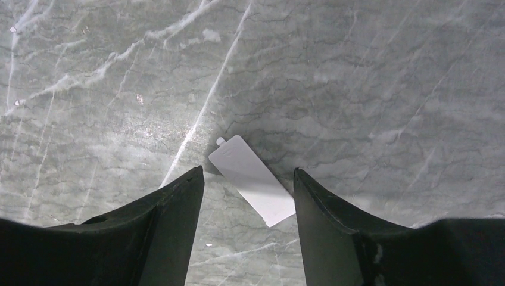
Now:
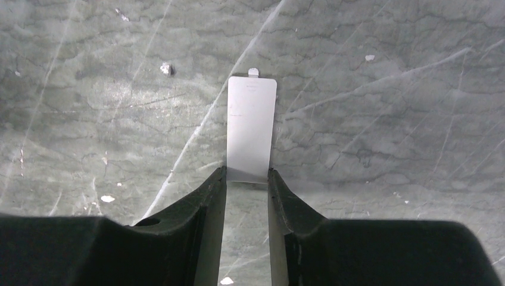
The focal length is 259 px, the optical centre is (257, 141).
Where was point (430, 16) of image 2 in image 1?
[240, 225]
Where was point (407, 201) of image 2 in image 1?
out of view
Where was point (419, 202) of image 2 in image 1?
out of view
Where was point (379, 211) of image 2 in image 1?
out of view
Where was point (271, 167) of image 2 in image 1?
on the gripper
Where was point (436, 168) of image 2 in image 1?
out of view
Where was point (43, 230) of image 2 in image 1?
on the gripper
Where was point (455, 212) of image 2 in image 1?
out of view
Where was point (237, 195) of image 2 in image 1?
out of view
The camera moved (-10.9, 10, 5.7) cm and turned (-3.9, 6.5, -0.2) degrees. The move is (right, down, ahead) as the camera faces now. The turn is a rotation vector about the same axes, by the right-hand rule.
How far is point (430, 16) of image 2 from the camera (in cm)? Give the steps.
In image 1: (240, 225)
Lens distortion: small
Corrected for the turn = (240, 225) rotated by (3.9, -6.5, 0.2) degrees = (210, 207)
Parallax in x = 210 - 430 = -220 px
Pixels from centre = 210 - 257 = -47 px
Depth = (focal length * move right - pixels from centre * move ahead) / parallax = (259 * (-10.9) - (-47) * 5.7) / (-220) = (-2823.1 - (-267.9)) / (-220) = -2555.2 / (-220) = 11.6 cm
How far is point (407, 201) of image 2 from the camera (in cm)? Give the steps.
In image 1: out of view, so can't triangulate
Estimated depth ~ 16.2 cm
